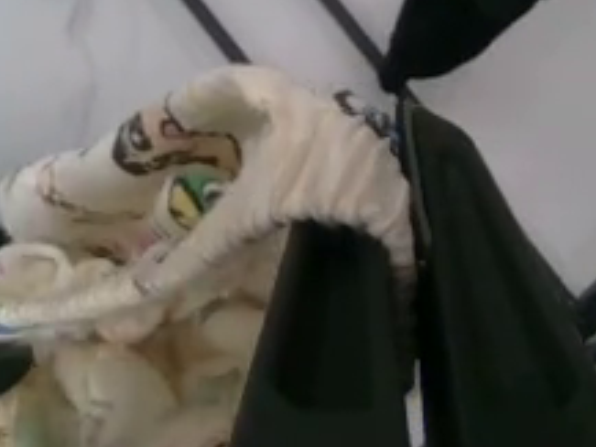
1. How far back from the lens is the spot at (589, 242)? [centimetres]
109.0 cm
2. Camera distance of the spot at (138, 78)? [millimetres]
986 mm
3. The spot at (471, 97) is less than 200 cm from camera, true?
yes
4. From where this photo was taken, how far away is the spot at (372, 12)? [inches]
41.9 in
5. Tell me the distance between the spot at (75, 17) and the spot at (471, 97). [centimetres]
47.6 cm
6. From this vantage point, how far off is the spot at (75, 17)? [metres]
0.974 m
